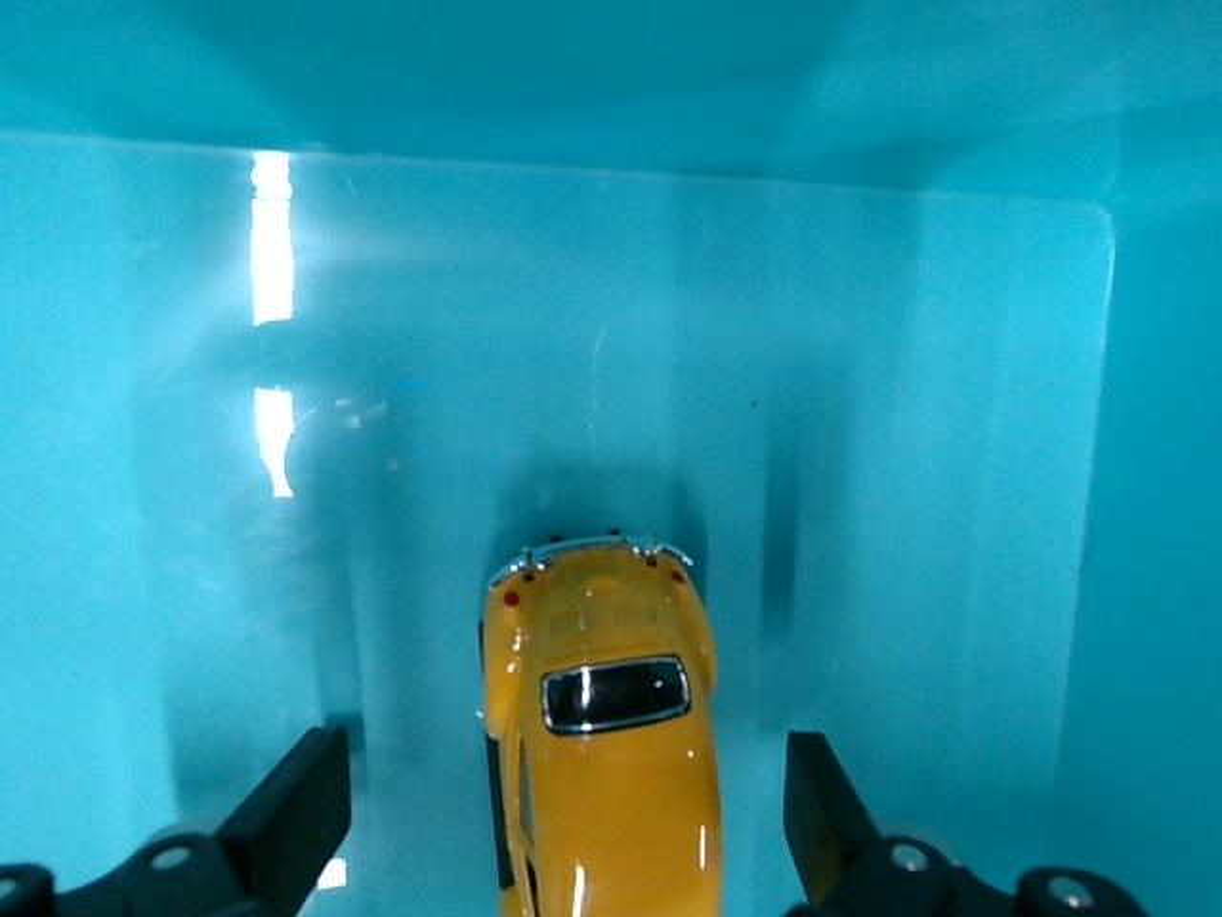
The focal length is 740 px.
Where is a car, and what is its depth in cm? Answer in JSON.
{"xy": [608, 767], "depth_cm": 12.3}
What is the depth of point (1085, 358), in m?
0.179
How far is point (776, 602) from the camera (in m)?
0.171
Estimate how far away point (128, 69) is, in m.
0.103
